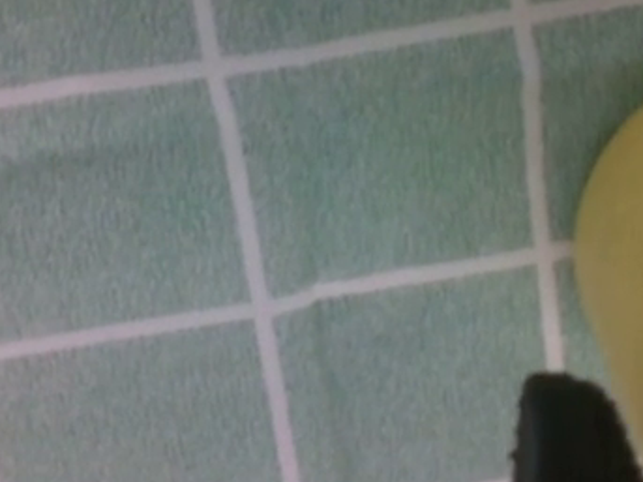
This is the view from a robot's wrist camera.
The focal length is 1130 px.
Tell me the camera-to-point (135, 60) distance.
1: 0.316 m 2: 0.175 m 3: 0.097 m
2
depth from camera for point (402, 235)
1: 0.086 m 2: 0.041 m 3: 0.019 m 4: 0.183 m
4
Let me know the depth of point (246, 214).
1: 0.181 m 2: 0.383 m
1
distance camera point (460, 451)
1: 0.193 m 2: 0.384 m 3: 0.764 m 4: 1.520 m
1
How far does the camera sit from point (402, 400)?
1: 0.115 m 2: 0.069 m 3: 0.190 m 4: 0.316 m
3
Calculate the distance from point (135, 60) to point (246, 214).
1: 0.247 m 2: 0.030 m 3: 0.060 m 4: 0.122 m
2
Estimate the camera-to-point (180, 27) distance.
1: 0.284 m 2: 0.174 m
2
